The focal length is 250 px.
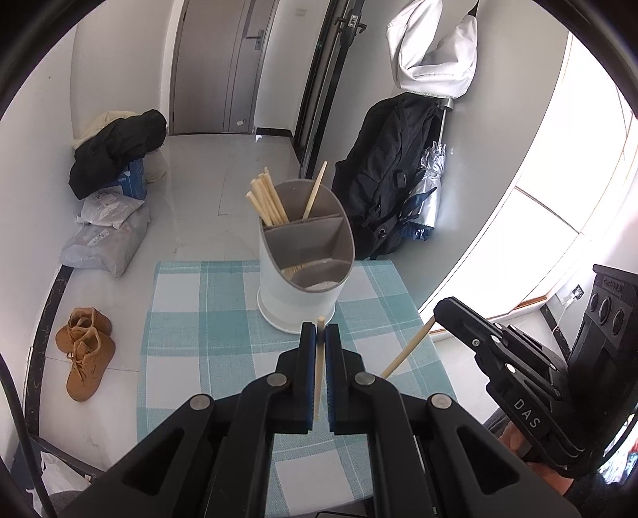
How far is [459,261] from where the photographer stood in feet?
1.52

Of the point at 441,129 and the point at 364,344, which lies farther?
the point at 441,129

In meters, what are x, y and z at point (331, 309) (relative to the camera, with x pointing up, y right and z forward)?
(-0.053, 0.019, 0.347)

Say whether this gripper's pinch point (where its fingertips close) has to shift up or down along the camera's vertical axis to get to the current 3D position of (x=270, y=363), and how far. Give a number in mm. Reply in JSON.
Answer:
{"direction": "down", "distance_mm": 86}

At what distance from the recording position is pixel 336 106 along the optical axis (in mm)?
1017

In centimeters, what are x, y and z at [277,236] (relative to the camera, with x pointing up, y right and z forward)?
(3.9, -4.6, 27.2)

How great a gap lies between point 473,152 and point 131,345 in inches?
42.41

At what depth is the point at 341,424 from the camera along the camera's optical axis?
0.06 metres

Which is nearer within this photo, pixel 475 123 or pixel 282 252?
pixel 282 252

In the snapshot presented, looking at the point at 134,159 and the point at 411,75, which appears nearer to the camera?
the point at 411,75

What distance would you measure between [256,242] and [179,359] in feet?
2.77

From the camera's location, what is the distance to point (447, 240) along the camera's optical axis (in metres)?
0.49

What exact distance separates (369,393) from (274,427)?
3.2 cm

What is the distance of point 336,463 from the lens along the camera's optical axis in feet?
0.74

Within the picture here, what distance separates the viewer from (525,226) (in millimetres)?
434

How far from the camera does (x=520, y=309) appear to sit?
1.03m

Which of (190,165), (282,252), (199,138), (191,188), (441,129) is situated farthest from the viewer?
(199,138)

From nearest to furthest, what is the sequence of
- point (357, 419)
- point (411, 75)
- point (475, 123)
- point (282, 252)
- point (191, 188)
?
point (357, 419), point (282, 252), point (411, 75), point (475, 123), point (191, 188)

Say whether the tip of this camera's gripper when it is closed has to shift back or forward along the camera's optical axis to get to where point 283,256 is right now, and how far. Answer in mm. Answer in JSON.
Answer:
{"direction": "forward", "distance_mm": 167}

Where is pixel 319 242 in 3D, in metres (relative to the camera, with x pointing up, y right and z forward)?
(0.038, 0.002, 0.315)

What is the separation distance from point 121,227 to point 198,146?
1.31 meters

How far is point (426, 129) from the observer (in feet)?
1.40

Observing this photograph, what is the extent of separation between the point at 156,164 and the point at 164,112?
3.390 feet

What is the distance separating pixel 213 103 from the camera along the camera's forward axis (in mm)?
1770

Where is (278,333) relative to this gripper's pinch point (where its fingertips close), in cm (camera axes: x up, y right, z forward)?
(-5.2, -5.5, 20.7)

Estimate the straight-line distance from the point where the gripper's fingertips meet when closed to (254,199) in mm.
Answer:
161

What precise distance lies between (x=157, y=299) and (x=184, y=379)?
0.14m
